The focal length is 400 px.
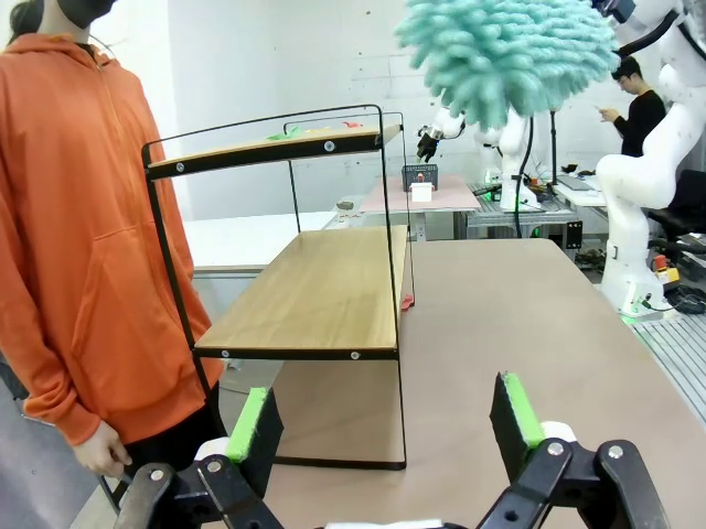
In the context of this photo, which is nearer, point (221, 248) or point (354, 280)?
point (354, 280)

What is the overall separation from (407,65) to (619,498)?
12.006ft

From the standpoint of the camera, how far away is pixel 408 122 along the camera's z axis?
3368 mm

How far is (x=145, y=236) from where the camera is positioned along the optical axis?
58.3cm

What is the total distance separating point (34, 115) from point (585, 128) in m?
3.868

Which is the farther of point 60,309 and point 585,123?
point 585,123

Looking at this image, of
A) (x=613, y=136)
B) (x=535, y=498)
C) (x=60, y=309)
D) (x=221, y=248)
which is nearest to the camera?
(x=535, y=498)

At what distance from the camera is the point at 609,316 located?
628mm

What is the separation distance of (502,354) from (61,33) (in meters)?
0.858

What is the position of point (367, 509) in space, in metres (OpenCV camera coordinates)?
(0.013, 0.237, 0.348)

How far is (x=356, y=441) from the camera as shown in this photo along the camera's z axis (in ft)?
1.461

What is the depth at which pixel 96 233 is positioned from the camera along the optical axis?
487 millimetres

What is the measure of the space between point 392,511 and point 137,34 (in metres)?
2.257

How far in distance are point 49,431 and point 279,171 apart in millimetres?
2374

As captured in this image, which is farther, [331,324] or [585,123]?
[585,123]

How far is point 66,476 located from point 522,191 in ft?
8.564

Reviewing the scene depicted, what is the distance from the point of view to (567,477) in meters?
0.081

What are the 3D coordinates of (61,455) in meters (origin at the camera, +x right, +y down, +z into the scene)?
(-1.376, 0.870, 1.367)

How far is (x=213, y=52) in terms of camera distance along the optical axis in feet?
6.811

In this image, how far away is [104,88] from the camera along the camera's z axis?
506 millimetres

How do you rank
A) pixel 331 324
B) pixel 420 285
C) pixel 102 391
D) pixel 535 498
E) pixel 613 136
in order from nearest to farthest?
pixel 535 498, pixel 331 324, pixel 102 391, pixel 420 285, pixel 613 136

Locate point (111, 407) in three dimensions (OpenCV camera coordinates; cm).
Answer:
(-37.1, 21.0, 51.0)

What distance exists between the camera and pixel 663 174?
683 mm
